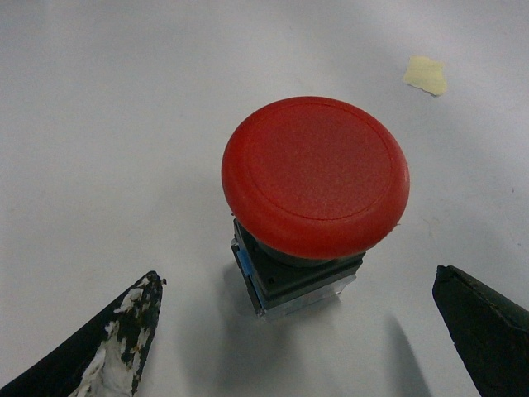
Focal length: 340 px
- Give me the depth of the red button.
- about 7 centimetres
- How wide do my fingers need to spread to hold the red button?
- about 4 centimetres
